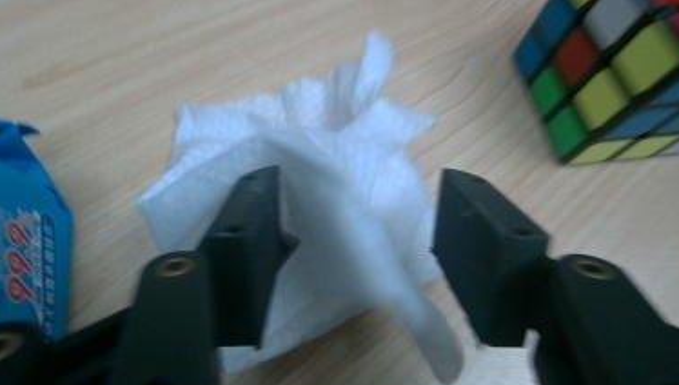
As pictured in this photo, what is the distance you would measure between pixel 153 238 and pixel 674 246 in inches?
6.95

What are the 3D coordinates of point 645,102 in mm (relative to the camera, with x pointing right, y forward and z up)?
(88, 117, 26)

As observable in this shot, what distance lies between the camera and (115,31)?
16.2cm

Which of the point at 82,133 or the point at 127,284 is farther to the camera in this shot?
the point at 82,133

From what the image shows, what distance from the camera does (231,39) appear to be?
165 millimetres

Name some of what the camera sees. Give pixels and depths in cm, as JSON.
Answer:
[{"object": "crumpled white tissue", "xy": [320, 151], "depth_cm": 9.9}, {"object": "cube", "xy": [619, 59], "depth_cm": 12.1}]

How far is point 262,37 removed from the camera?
6.59 inches

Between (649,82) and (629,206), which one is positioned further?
(629,206)

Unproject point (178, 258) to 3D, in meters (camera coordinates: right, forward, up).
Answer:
(-0.028, 0.067, -0.011)

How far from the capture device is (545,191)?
0.147 m

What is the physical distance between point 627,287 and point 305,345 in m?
0.083

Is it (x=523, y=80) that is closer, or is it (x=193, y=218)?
(x=193, y=218)

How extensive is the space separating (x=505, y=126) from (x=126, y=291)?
0.148 m

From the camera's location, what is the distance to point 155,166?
138 millimetres

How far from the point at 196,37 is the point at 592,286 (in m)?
0.164

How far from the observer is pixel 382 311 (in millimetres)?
124

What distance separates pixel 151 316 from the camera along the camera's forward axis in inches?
2.16

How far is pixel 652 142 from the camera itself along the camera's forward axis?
0.143 m
